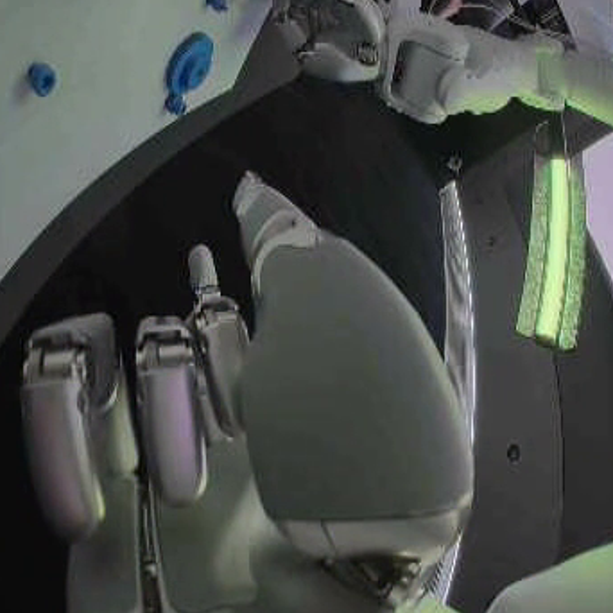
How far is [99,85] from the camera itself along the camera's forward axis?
0.104m

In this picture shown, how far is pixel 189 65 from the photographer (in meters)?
0.174

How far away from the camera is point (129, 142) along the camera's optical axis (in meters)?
0.191

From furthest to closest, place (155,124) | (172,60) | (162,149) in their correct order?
(162,149) > (155,124) > (172,60)

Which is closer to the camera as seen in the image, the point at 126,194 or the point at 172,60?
the point at 172,60

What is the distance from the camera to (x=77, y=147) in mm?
122

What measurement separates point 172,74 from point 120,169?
0.139 m

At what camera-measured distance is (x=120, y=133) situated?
0.167m

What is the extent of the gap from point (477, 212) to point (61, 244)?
293.7 cm

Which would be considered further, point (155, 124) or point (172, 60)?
point (155, 124)

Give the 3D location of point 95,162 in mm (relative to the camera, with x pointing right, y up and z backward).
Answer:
(-199, 112, -157)

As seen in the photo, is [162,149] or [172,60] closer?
[172,60]

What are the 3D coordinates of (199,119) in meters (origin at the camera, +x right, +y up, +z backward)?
(-0.175, 0.257, -0.335)

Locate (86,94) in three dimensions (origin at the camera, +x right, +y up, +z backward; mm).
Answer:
(-152, 123, -98)

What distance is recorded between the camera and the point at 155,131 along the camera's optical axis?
8.76 inches

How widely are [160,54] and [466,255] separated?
2.435 m

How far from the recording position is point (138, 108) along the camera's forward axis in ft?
0.548

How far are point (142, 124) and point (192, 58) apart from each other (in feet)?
0.262

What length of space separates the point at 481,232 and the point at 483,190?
1.851ft

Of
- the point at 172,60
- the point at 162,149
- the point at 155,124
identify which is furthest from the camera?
the point at 162,149

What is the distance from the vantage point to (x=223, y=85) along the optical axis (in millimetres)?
294

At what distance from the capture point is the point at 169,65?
16.2 centimetres

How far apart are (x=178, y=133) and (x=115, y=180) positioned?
125mm
